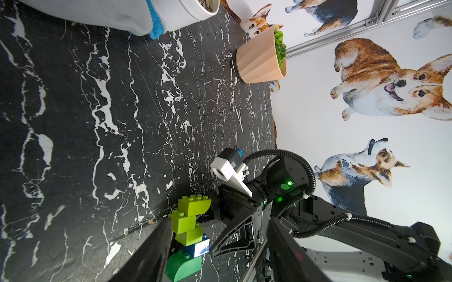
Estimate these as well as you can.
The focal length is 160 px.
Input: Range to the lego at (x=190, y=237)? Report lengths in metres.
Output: Approx. 0.241 m
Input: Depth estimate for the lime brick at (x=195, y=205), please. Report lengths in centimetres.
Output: Approx. 24.7 cm
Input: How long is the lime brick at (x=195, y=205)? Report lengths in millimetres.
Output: Approx. 56 mm
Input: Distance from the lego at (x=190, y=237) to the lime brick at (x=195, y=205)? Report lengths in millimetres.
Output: Approx. 45 mm
